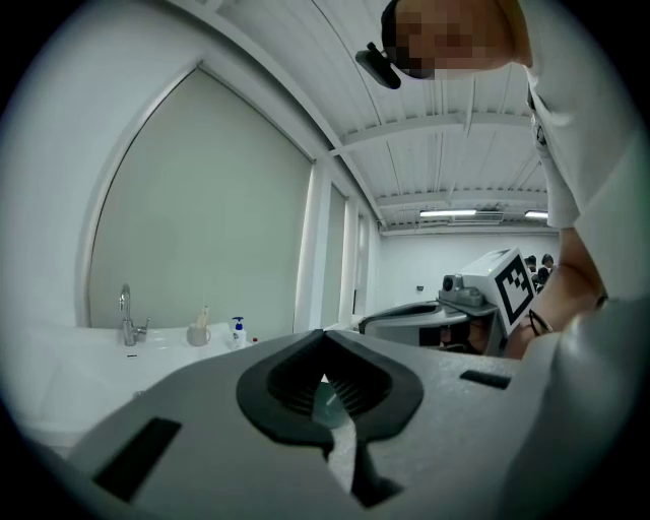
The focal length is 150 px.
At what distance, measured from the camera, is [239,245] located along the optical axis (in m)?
1.052

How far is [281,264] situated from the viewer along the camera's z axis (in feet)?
4.714

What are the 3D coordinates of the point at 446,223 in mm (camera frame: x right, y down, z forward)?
(2783, -834, 2907)

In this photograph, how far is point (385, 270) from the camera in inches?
145.11

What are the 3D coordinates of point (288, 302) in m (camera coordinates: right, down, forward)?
(-0.362, 0.427, 1.507)

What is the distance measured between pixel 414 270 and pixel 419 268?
0.130m

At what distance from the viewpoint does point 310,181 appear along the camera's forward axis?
1794 millimetres

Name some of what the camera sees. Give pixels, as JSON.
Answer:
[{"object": "faucet", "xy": [127, 315]}]

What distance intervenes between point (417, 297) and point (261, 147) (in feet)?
12.962

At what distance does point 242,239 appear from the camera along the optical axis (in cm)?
107.1

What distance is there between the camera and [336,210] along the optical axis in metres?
2.380

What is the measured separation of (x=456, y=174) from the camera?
5.756 ft

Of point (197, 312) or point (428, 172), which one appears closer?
point (197, 312)

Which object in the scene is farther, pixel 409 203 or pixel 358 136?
pixel 409 203

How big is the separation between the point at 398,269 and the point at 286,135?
3497mm

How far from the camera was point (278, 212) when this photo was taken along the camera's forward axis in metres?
1.394

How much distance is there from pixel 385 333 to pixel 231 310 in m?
1.154

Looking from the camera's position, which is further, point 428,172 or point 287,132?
point 428,172
